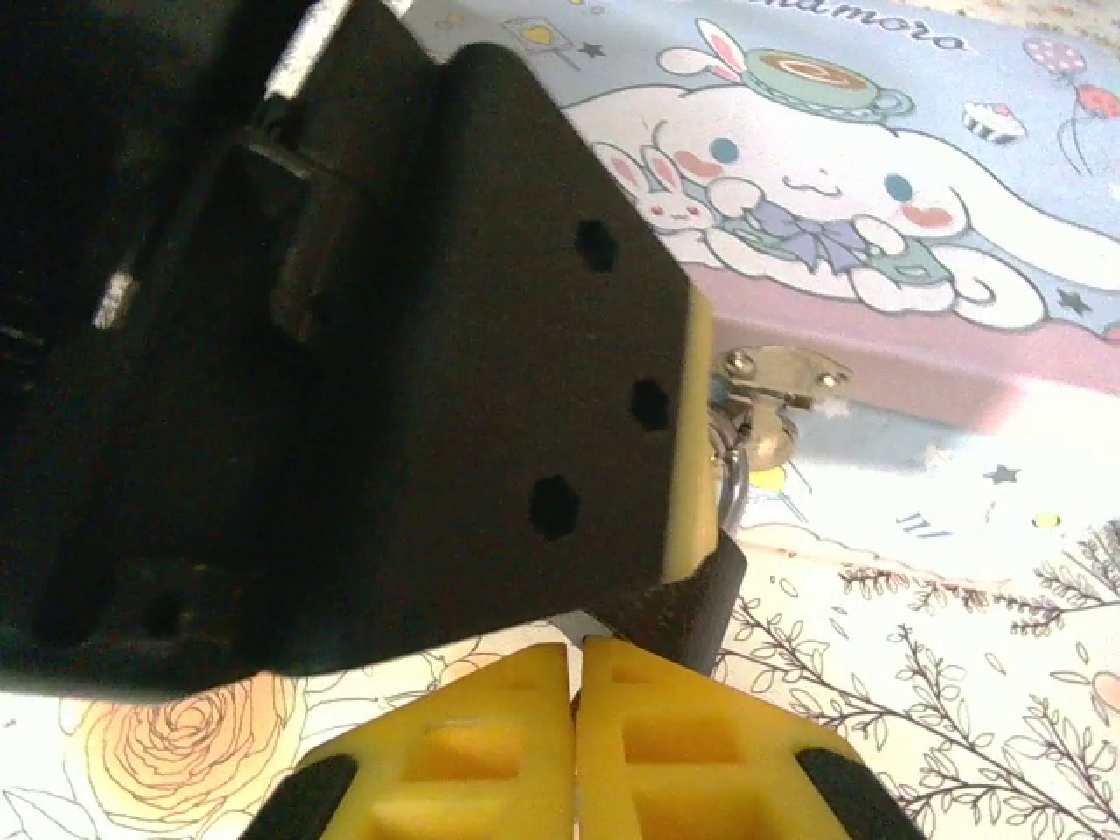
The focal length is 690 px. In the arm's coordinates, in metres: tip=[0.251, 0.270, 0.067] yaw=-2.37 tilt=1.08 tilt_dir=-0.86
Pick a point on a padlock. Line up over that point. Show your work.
Padlock: pixel (700, 604)
Spot straight below the gripper: (573, 679)
Offset right in the image ≈ 0.020 m
Offset up in the image ≈ 0.012 m
Image right, in the arm's axes = (cos(yaw), sin(yaw)) = (cos(-2.37), sin(-2.37)) = (-0.717, -0.697)
Image up, in the arm's axes = (-sin(yaw), cos(yaw)) = (0.697, -0.717)
Move = offset right × image right + offset up × image up = 0.020 × (-0.717, -0.697) + 0.012 × (0.697, -0.717) = (-0.006, -0.023) m
New position = tip + move = (0.251, 0.270) + (-0.006, -0.023) = (0.245, 0.247) m
Length of the move = √((-0.006)² + (-0.023)²) = 0.024 m
Lined up before moving (within 0.02 m)? 0.024 ≥ 0.02, so no
